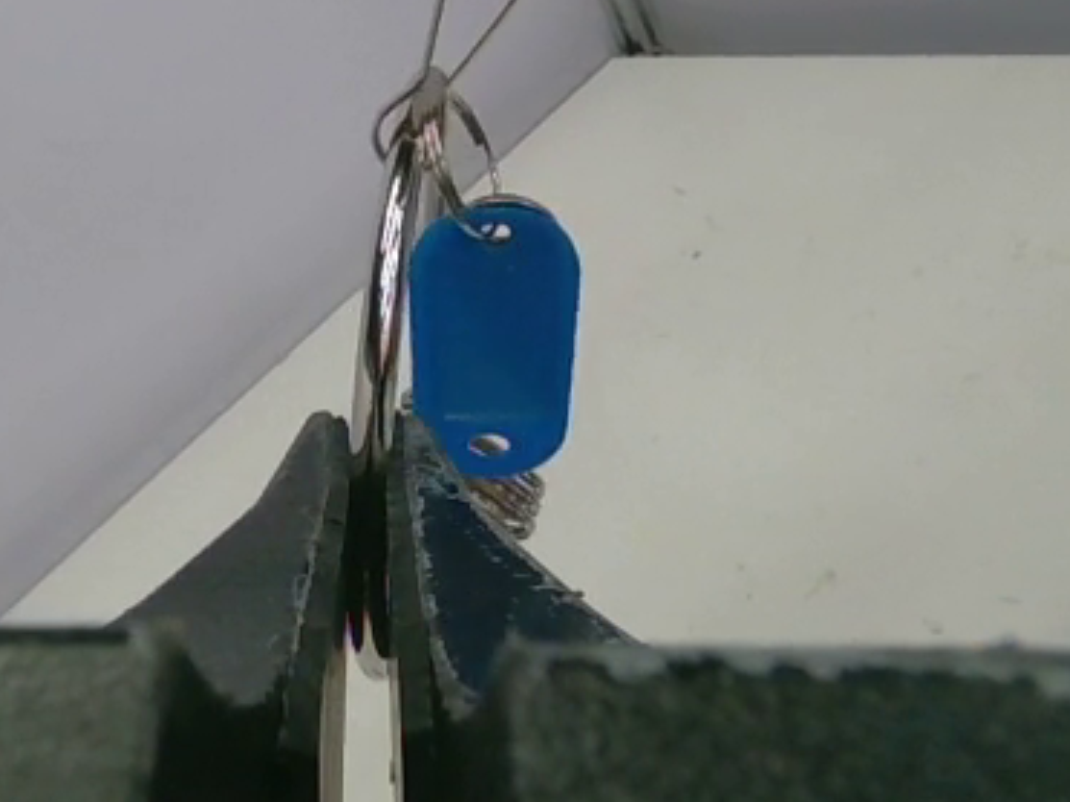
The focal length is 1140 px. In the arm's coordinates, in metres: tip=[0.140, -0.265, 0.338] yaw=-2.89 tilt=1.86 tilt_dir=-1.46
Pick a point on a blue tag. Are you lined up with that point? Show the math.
Blue tag: pixel (497, 281)
Where the gripper would land if lowered straight down: below the image
Gap right in the image ≈ 0.022 m
Gap up in the image ≈ 0.009 m
Image right, in the arm's axes = (cos(yaw), sin(yaw)) = (cos(-2.89), sin(-2.89)) = (-0.969, -0.249)
Image up, in the arm's axes = (-sin(yaw), cos(yaw)) = (0.249, -0.969)
Move = gap right × image right + gap up × image up = 0.022 × (-0.969, -0.249) + 0.009 × (0.249, -0.969) = (-0.019, -0.014) m
Target = tip + move = (0.140, -0.265) + (-0.019, -0.014) = (0.121, -0.279) m
Length of the move = √((-0.019)² + (-0.014)²) = 0.024 m
Lined up (within 0.02 m)? 0.024 ≥ 0.02, so no
